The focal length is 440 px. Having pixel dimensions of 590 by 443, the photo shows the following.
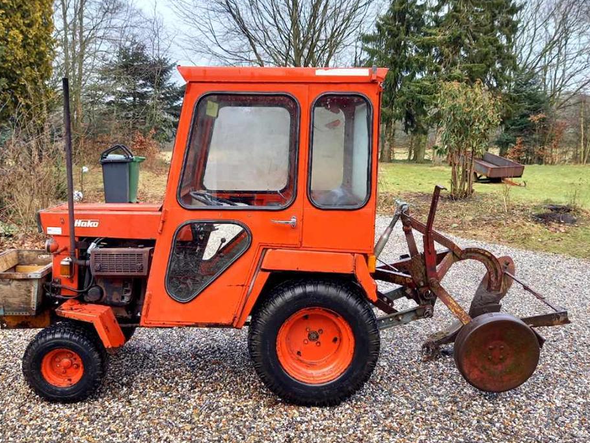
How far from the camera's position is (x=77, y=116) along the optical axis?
12667mm

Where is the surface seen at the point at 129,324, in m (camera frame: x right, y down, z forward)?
(-1.09, 0.68, 2.84)

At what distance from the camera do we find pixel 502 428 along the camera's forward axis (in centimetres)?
260

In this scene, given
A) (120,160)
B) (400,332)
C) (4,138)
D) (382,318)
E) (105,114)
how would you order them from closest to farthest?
1. (382,318)
2. (400,332)
3. (120,160)
4. (4,138)
5. (105,114)

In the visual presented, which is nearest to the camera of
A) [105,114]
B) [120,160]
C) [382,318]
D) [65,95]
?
[65,95]

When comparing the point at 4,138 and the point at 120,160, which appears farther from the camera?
the point at 4,138

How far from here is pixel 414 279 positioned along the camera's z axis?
3074 mm

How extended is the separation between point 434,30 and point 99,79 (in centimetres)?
1405

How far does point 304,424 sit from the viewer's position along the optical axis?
2.58 m

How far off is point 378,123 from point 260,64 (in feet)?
48.3

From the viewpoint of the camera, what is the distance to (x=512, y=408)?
2.81 metres

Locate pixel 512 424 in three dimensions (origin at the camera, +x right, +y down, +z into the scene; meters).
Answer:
(1.29, 1.20, 2.64)

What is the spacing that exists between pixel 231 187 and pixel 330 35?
1531 cm

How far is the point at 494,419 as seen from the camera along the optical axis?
106 inches

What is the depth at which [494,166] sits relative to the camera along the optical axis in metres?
11.3

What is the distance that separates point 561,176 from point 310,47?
1048 centimetres

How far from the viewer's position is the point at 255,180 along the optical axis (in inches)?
106

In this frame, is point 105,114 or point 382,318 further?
point 105,114

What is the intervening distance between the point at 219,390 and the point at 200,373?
0.94 ft

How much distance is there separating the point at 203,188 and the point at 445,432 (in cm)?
202

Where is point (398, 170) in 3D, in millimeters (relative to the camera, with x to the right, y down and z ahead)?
(4468, -2231, 19132)

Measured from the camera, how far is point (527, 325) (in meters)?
2.80
